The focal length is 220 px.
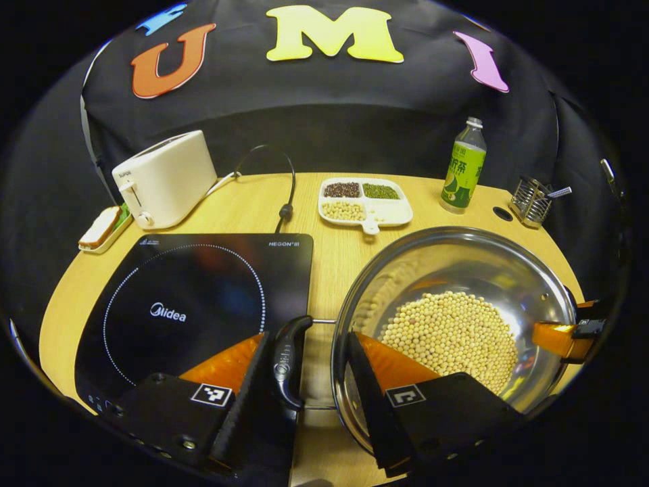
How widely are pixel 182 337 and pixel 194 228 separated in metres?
0.26

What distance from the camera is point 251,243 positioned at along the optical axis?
0.23 meters

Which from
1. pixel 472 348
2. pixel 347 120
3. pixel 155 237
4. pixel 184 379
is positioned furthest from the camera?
pixel 347 120

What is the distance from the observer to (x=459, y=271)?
0.655 ft

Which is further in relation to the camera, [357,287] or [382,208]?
[382,208]

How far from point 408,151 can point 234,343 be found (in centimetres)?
59.4

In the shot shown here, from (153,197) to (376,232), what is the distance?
1.198 feet

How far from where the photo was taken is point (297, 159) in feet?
1.70

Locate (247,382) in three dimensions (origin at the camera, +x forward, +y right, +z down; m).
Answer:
(0.077, -0.036, 0.074)

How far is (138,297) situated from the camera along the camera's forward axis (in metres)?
0.16

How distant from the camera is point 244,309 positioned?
167mm

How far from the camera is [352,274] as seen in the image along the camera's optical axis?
252 mm

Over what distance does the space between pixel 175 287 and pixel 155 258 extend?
7.4 centimetres

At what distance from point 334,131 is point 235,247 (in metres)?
0.42

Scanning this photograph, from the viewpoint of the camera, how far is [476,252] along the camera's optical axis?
0.610 feet

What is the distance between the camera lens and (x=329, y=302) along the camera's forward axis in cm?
22.4

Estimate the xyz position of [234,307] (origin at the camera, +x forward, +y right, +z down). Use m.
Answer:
(0.168, -0.077, 0.063)

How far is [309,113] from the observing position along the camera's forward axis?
432mm

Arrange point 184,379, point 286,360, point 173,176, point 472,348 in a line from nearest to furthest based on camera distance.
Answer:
1. point 184,379
2. point 286,360
3. point 472,348
4. point 173,176

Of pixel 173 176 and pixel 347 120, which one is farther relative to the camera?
pixel 347 120

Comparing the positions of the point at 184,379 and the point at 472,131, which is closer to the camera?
the point at 184,379

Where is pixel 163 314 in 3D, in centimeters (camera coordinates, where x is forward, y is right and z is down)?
(15.1, -15.0, 7.6)

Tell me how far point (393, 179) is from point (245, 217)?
1.080 ft
